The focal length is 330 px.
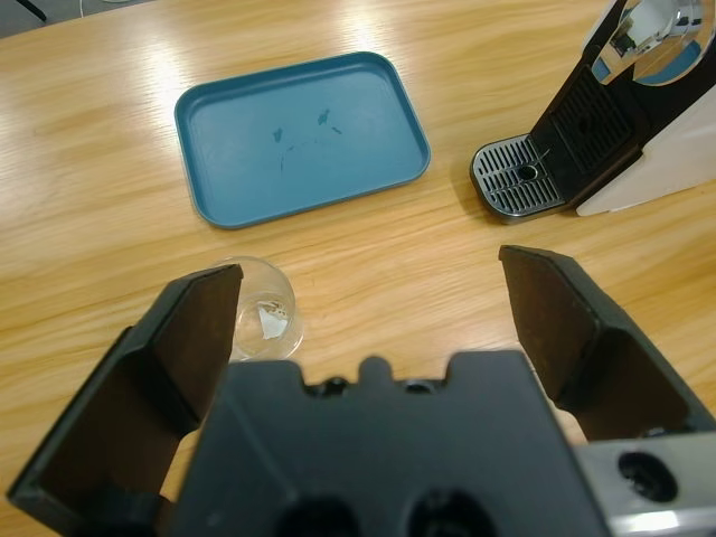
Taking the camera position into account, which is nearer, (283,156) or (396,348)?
(396,348)

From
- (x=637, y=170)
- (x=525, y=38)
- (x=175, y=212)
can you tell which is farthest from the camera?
(x=525, y=38)

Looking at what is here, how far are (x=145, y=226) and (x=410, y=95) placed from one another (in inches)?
12.15

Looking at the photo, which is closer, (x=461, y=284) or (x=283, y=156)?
(x=461, y=284)

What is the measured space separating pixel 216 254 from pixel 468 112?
12.20 inches

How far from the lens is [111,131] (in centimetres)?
33.8

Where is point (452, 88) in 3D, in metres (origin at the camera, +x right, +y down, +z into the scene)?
(0.100, -0.230, 0.380)

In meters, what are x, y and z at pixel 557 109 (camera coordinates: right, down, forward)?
(0.172, -0.162, 0.296)

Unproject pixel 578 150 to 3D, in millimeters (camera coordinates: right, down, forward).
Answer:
(186, -122, 288)

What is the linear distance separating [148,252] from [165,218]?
0.036 m

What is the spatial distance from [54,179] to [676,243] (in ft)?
2.087

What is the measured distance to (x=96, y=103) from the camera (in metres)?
0.346

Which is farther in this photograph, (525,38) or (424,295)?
(525,38)

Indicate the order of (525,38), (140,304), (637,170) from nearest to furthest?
(637,170) → (140,304) → (525,38)

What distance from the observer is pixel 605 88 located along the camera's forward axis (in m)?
0.245

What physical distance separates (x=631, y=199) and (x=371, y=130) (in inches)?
10.74

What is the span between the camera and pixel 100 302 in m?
0.291

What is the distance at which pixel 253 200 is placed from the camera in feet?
1.067

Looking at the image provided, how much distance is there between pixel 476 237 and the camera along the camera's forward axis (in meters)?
0.330

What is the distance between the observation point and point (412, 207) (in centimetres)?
33.6

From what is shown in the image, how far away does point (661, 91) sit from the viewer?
20.7cm

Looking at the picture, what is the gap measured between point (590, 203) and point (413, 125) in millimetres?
191

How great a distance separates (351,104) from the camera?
0.363m
